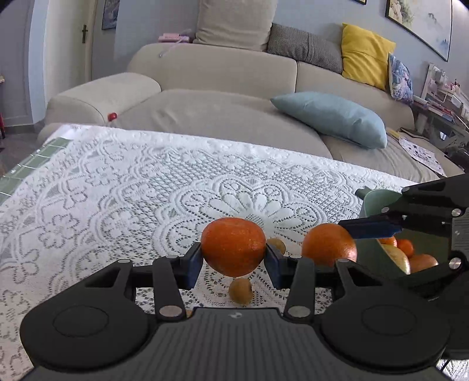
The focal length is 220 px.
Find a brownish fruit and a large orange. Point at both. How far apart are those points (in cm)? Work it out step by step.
Brownish fruit: pixel (240, 290), depth ~ 19.1 cm
Large orange: pixel (232, 243), depth ~ 13.2 cm
Difference across the image ~ 5.9 cm
Depth difference = 19.1 - 13.2 = 5.9 cm
Total distance = sqrt(difference across the image**2 + depth difference**2) = sqrt(5.9**2 + 5.9**2) = 8.3 cm
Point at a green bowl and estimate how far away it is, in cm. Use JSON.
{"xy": [372, 256], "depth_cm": 18.7}
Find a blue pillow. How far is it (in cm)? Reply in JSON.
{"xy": [333, 115], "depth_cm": 66.7}
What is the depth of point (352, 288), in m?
0.065
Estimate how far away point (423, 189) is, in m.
0.120
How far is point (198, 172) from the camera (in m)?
0.385
